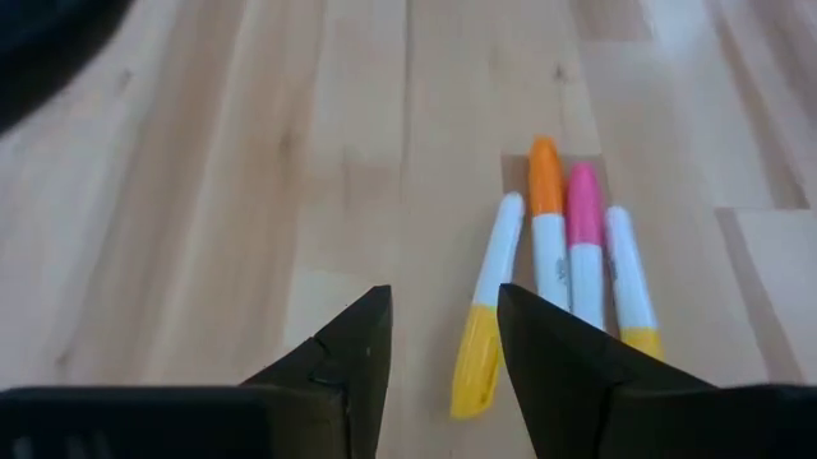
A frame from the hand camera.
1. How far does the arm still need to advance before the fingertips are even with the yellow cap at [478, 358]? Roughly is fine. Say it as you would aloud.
Two centimetres
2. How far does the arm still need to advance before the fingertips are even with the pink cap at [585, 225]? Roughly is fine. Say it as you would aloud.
Six centimetres
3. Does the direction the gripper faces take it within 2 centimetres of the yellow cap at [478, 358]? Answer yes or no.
No
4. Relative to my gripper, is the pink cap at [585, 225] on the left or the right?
Right
